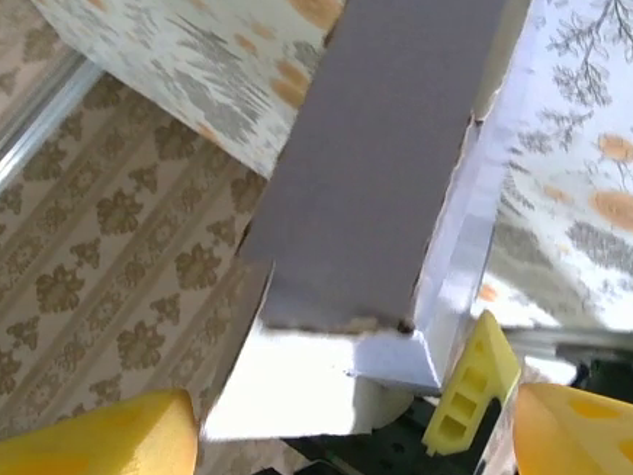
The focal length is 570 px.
the point at x=147, y=15 depth (from camera) - 46 cm.
the point at x=45, y=105 depth (from camera) - 83 cm.
the point at x=32, y=34 depth (from camera) - 75 cm.
the point at x=418, y=74 depth (from camera) - 10 cm.
the point at x=307, y=228 depth (from camera) - 9 cm.
the point at x=212, y=349 depth (from camera) - 83 cm.
direct distance the point at x=48, y=459–the point at x=147, y=15 - 46 cm.
camera-to-point at x=48, y=459 distance - 7 cm.
